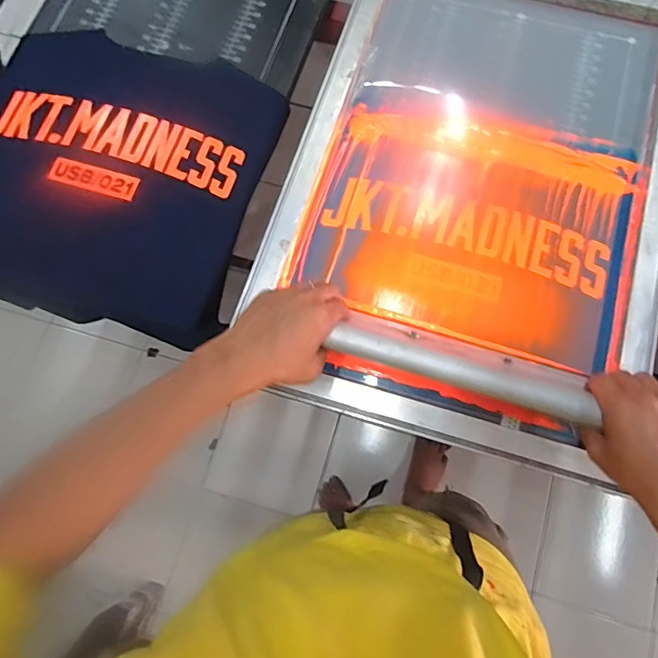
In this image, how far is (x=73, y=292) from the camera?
657 mm

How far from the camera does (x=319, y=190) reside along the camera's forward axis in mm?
610

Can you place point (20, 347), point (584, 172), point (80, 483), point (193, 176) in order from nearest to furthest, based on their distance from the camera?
point (80, 483) < point (584, 172) < point (193, 176) < point (20, 347)

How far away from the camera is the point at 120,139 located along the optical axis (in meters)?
0.667

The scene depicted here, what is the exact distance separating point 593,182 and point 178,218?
53.1cm

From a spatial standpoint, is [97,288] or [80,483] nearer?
[80,483]

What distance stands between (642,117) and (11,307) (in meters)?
1.610

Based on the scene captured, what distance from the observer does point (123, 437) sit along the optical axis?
399mm

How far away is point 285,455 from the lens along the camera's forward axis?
1.333 m

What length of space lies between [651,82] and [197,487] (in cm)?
132.3

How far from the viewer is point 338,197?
0.610 meters

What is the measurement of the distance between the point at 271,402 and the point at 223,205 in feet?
2.661

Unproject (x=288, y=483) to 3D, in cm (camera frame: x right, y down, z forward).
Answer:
(-9.6, 39.0, 131.8)

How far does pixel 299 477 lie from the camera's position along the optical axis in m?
1.314

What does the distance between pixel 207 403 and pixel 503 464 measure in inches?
41.44

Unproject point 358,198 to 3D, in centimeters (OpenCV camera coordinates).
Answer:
(3.9, -16.8, 60.6)

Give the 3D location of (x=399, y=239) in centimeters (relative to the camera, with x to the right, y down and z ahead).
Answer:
(9.0, -11.4, 58.9)

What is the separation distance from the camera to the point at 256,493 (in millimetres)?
1332

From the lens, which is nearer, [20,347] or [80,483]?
[80,483]

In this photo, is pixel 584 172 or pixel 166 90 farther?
pixel 166 90

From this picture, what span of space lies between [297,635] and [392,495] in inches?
39.56

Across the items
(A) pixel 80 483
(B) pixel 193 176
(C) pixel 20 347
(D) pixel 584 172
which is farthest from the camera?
(C) pixel 20 347

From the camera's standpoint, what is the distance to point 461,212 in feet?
1.896
